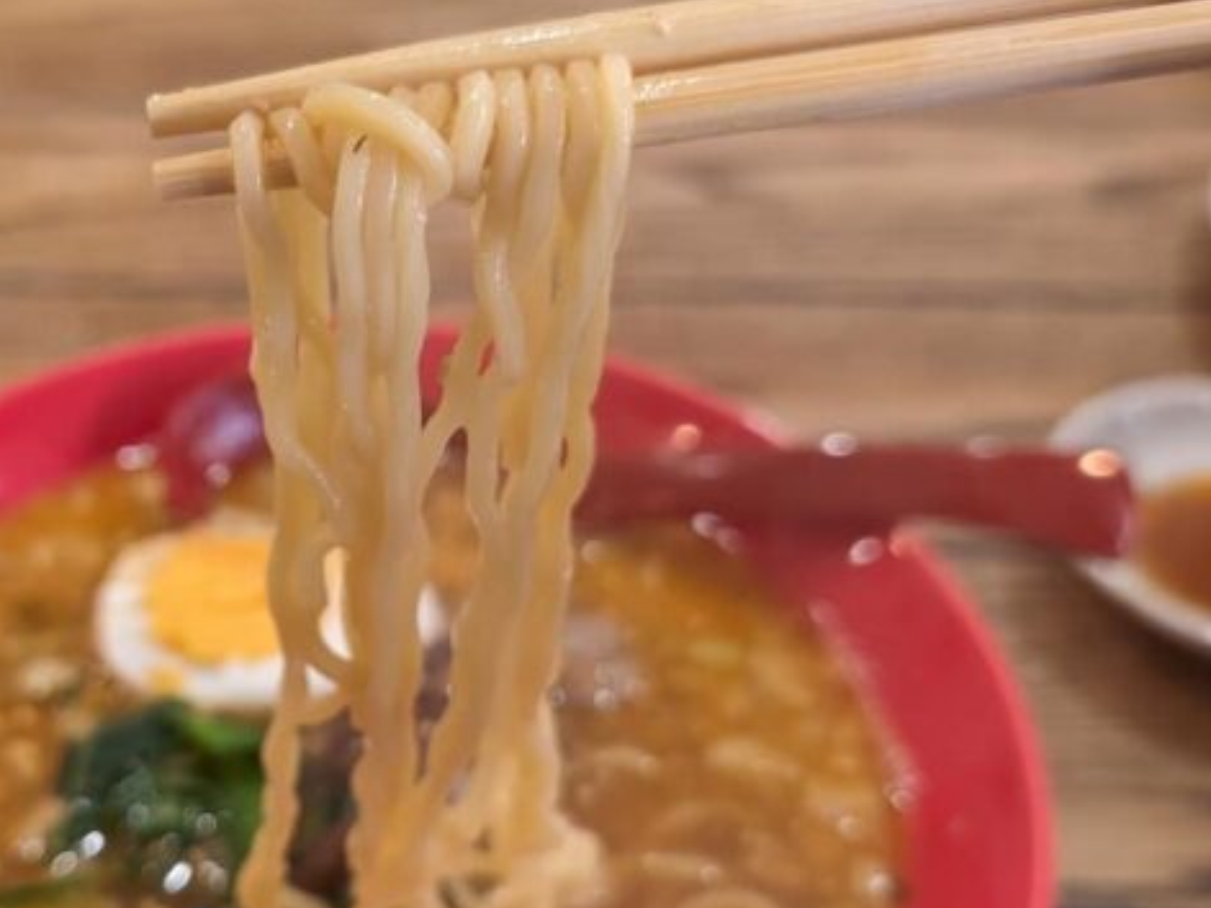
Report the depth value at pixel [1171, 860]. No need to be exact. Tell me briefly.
Close to 410 millimetres.
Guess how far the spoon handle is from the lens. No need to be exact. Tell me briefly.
425 millimetres from the camera.
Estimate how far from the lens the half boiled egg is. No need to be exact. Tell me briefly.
Depth: 437 millimetres.
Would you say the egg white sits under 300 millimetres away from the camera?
Nope.
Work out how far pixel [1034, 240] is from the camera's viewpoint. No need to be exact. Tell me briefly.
Approximately 535 millimetres.
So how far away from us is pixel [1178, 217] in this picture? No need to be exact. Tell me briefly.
Looks like 539 millimetres.
